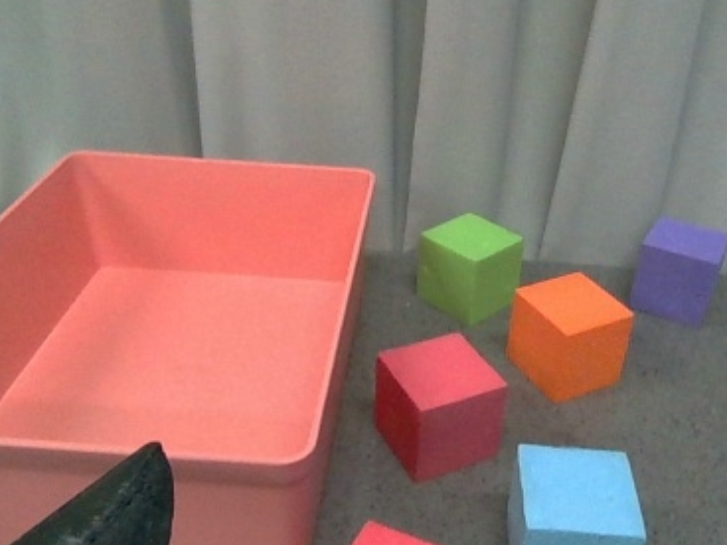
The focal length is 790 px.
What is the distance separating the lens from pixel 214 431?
515 millimetres

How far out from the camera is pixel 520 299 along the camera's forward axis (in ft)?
1.818

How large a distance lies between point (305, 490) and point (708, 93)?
0.488 metres

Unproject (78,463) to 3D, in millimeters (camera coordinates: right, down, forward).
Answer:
(-127, 86, 357)

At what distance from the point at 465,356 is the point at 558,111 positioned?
0.943ft

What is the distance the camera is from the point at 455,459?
1.560ft

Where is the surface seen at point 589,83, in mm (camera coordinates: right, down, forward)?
(182, -151, 634)

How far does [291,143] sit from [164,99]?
0.116 metres

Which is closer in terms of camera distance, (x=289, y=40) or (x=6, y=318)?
(x=6, y=318)

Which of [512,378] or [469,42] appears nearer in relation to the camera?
[512,378]

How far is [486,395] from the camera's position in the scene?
1.508 ft

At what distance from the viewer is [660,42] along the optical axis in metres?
0.612

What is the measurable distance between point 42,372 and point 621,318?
0.405 m

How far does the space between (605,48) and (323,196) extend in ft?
0.824

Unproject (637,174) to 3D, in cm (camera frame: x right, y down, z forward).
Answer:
(23.5, -8.4, 66.8)

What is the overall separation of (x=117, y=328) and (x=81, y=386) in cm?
7.0

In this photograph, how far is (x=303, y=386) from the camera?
557 millimetres

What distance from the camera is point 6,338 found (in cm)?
54.8

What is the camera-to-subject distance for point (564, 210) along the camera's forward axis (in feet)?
2.282

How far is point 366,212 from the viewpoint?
0.570 m

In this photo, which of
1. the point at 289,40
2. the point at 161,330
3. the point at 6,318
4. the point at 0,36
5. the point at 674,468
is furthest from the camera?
the point at 0,36

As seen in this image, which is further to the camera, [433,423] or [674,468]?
[674,468]

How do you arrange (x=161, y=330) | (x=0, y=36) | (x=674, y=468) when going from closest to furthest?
(x=674, y=468) → (x=161, y=330) → (x=0, y=36)
